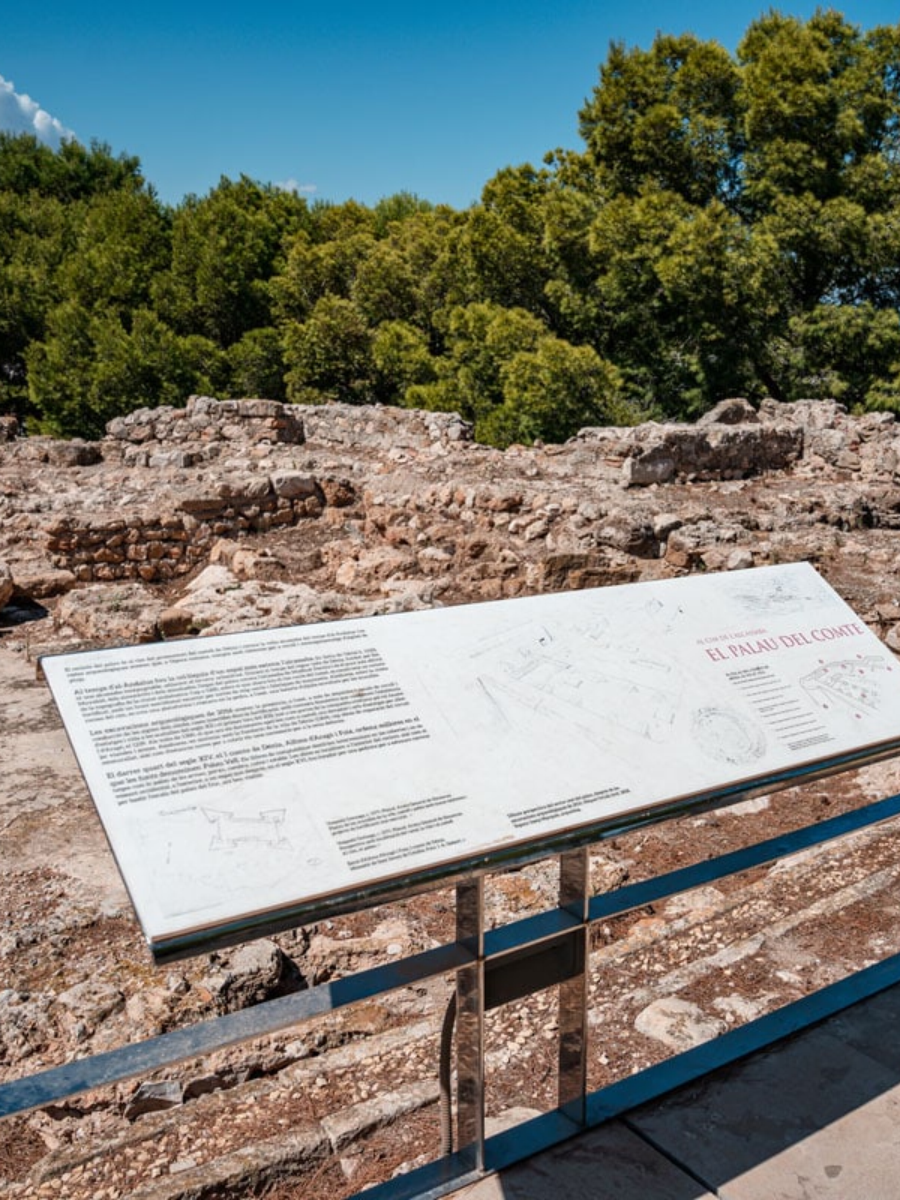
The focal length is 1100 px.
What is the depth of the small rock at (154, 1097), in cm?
334.8
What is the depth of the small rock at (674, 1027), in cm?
330.1
